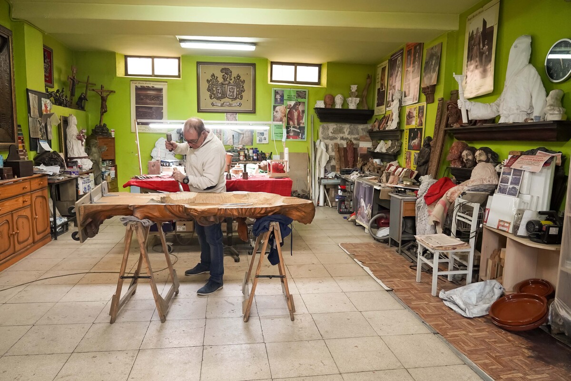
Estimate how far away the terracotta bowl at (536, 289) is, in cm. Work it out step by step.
Opposite edges: (515, 285), (554, 293)
True size ≈ 34.8 cm
Size in the image = sqrt((554 - 515)^2 + (293 - 285)^2) = 40 px
Focal length ≈ 380 px
Depth = focal length * true size / size in the image = 380 * 34.8 / 40 = 330.6 cm
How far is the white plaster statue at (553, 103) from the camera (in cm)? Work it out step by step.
Opposite edges: (555, 89), (555, 120)
True size ≈ 27.1 cm
Size in the image = 120 - 89 = 31 px
Depth = focal length * true size / size in the image = 380 * 27.1 / 31 = 332.2 cm
